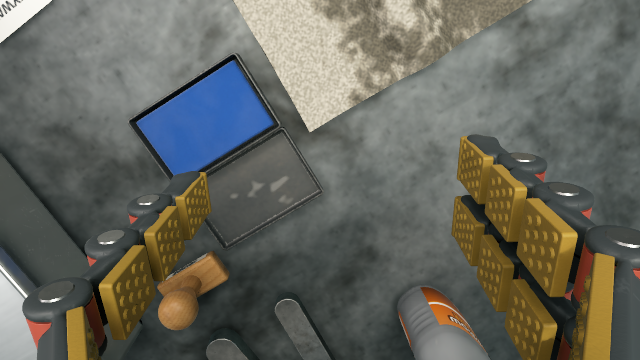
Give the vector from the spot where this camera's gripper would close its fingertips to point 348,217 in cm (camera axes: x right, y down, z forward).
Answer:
(2.3, 2.7, 23.6)

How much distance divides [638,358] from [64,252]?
40.4cm

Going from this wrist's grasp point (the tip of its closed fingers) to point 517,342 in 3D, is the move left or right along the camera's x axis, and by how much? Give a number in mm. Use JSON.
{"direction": "right", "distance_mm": 52}

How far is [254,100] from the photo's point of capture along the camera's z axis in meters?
0.361

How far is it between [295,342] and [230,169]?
182 mm

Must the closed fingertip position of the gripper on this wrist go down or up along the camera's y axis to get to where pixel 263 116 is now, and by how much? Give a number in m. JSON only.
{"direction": "up", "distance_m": 0.062}

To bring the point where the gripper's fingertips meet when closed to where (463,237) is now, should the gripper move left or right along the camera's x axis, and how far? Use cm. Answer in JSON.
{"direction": "right", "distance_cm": 5.2}

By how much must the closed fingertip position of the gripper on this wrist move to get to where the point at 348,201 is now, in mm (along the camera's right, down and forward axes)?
(23, 12, 232)

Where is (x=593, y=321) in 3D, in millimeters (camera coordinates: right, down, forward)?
(45, 23, 71)

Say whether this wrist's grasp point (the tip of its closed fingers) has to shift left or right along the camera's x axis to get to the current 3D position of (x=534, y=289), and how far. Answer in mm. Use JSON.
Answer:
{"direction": "right", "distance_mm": 56}

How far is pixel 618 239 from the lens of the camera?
0.091 meters

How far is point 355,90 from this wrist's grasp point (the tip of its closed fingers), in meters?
0.217

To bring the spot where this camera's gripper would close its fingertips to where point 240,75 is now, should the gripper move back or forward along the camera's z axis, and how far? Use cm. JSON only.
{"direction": "forward", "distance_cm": 18.7}

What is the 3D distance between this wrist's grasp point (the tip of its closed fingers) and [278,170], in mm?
224

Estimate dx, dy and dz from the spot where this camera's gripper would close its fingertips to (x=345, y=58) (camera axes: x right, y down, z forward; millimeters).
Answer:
(17, -111, 194)

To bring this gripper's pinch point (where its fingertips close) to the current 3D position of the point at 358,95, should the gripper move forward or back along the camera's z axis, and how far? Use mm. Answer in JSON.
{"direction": "forward", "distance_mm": 199}

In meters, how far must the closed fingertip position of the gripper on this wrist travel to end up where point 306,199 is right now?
0.227

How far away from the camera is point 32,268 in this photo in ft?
1.076

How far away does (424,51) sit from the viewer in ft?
1.138

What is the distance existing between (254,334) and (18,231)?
0.747 feet
